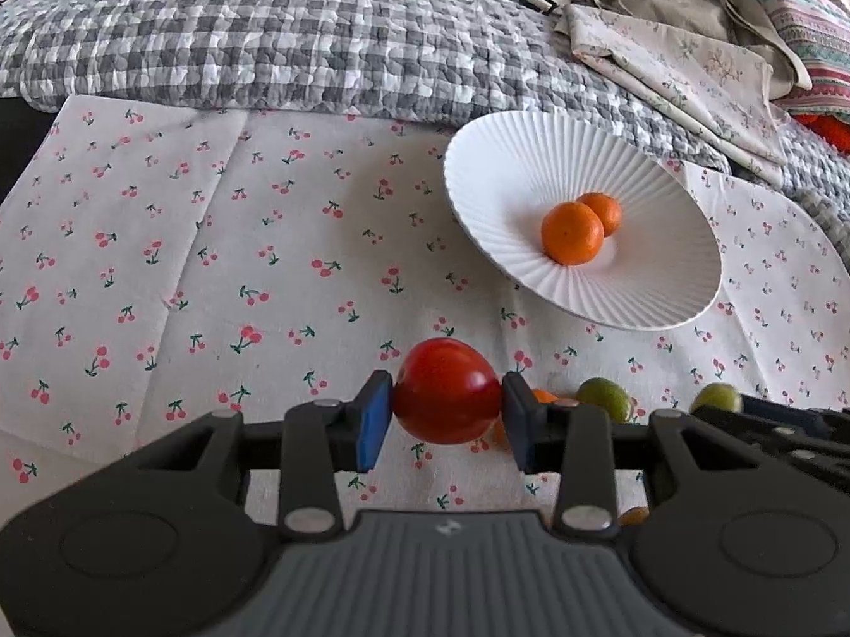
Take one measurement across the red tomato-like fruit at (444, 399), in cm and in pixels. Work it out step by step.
Actual span ≈ 3.3 cm
Opposite edges: (424, 441), (471, 347)
Span in pixels = √((471 - 424)² + (441 - 347)²) = 105 px
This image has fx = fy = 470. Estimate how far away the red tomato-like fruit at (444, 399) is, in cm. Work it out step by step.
Distance = focal length × actual span / span in pixels = 470 × 3.3 / 105 = 14.8 cm
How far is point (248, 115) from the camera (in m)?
0.347
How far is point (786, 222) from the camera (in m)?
0.412
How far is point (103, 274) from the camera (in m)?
0.230
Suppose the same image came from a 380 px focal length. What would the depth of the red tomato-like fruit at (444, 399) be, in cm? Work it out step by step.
Distance = focal length × actual span / span in pixels = 380 × 3.3 / 105 = 11.9 cm
